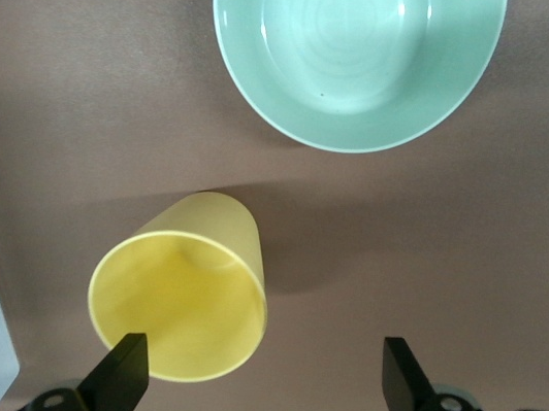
### What's the z-distance of the cup seen at 180,292 from the camera?
9.2 in

### nearer the camera? point 301,76 or point 465,87
point 465,87

### Work out how far point 159,300 is from the camera's viewpoint.
8.6 in

### depth from camera for point 24,20
8.3 in

### From where this photo was taken, how far away is point 485,241?
9.5 in

